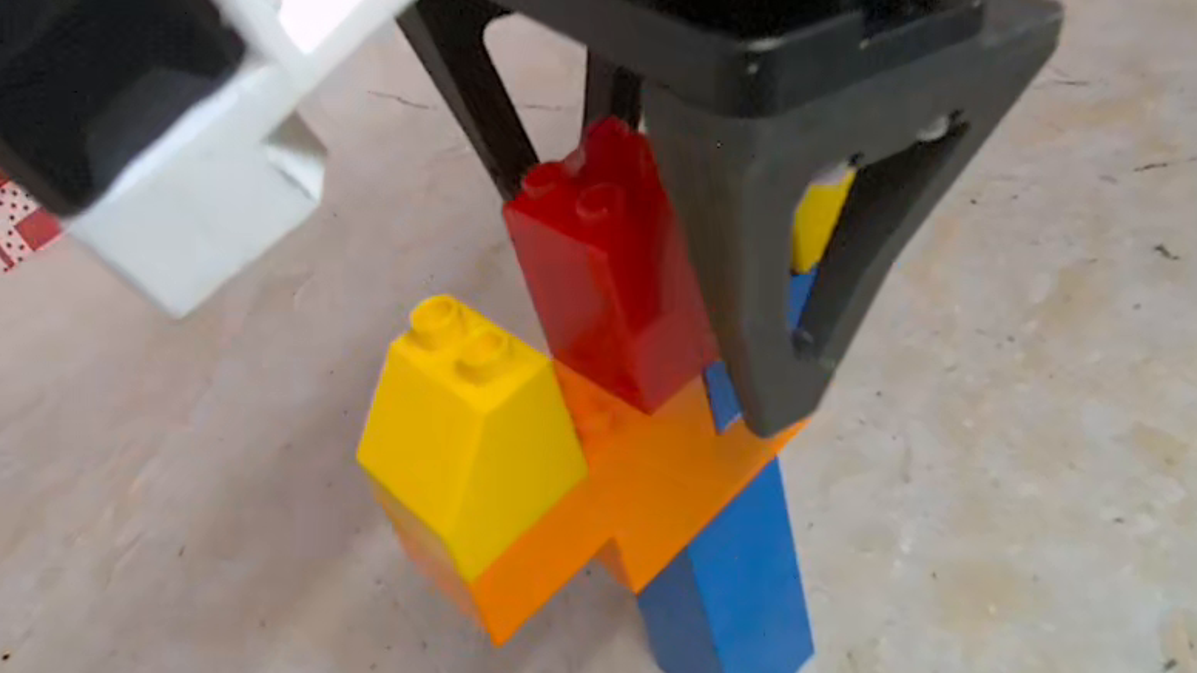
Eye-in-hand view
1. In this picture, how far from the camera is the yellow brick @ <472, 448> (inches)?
7.0 inches
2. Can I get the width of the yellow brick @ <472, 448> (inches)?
1.5 inches
